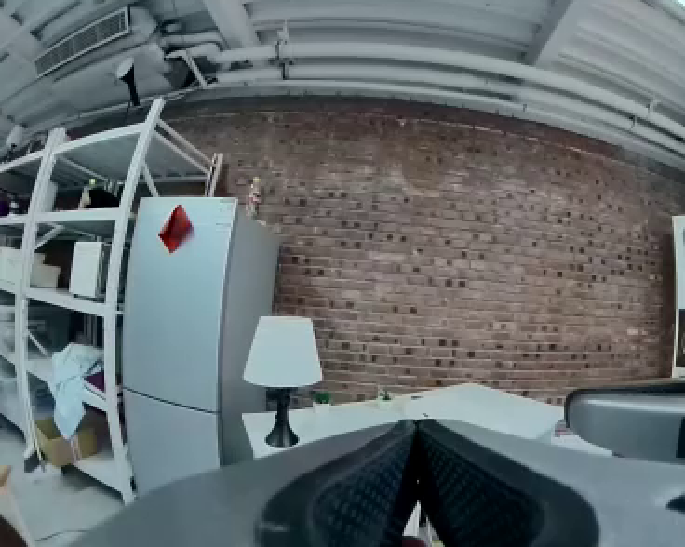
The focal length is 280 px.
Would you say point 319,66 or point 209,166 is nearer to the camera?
point 319,66

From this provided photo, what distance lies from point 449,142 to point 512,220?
65.9cm

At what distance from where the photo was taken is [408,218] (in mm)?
1628

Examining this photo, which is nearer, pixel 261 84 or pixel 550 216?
pixel 550 216

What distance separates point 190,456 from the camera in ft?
3.46

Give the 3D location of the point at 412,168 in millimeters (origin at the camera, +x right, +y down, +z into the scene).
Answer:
(414, -665, 1665)

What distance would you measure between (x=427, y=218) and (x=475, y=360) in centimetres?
89.7

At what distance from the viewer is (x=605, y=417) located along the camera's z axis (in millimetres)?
84

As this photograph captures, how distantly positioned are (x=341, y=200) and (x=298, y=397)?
3.958 ft

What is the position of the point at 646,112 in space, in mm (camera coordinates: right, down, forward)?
(1845, -1099, 989)

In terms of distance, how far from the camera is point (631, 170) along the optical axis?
138.3cm

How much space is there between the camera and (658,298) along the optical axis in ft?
4.06

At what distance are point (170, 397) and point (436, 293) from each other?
1410 millimetres

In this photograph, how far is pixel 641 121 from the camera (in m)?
1.14

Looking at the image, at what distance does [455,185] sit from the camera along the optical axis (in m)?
1.61

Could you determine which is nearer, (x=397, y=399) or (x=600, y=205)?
(x=397, y=399)

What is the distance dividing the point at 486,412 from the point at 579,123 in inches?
77.88

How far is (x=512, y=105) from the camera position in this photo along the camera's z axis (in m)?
1.44

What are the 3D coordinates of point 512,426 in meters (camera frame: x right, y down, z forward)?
(0.597, 0.572, 0.817)

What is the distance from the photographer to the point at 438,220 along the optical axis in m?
1.60

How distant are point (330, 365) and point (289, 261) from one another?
2.158 feet
